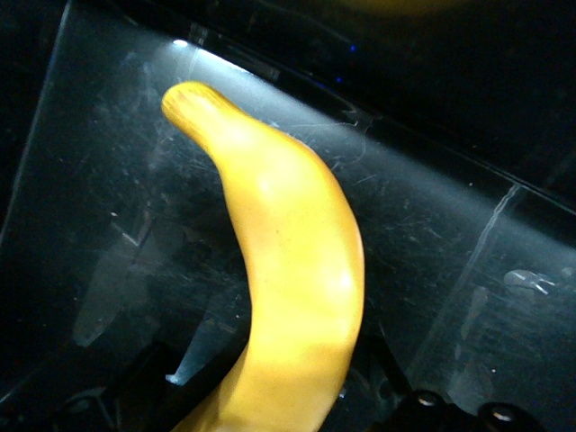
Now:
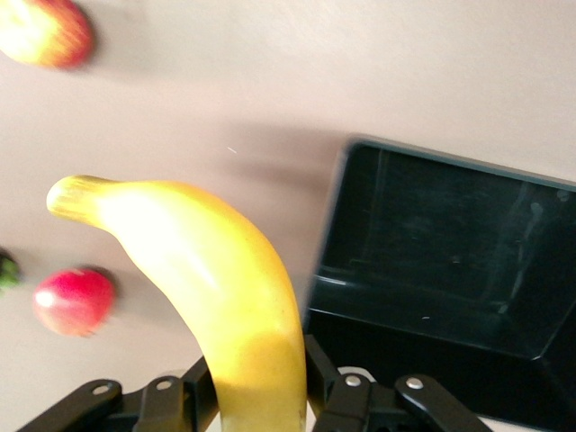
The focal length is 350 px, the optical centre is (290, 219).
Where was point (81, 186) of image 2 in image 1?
moved
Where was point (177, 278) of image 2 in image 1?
moved
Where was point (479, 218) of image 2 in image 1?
[394, 312]
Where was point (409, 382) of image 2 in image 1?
on the gripper
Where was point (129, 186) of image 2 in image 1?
moved
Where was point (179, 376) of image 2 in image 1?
on the gripper
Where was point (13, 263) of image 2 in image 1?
out of view
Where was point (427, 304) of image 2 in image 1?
out of view
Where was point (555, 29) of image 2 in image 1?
out of view
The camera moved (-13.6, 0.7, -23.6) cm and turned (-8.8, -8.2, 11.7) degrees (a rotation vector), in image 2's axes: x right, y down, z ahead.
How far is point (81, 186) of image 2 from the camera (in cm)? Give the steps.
Match in image 1: it moved, so can't triangulate
Depth ~ 12.9 cm
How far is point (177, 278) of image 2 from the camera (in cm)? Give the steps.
Match in image 1: it moved, so can't triangulate
Depth ~ 11.2 cm
